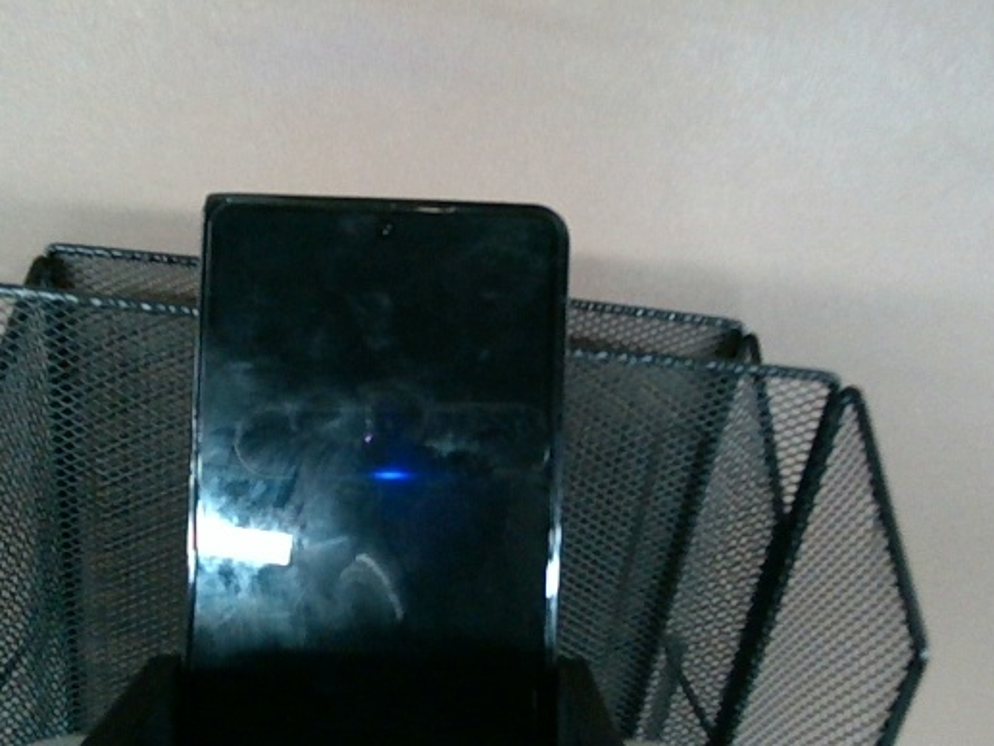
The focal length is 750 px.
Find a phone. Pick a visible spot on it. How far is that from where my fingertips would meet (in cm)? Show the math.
Where the fingertips would meet: pixel (374, 687), depth ≈ 16.4 cm
Phone: pixel (373, 514), depth ≈ 15.2 cm
Forward = object depth − fingertip depth = 15.2 − 16.4 = -1.2 cm
Right of the fingertips ≈ 0.1 cm
Down from the fingertips ≈ -4.0 cm
Straight-line distance = √(forward² + right² + down²) = √((-1.2)² + 0.1² + (-4.0)²) = 4.2 cm
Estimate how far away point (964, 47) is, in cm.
24.2
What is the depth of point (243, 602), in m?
0.151
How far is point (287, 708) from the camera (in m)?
0.152
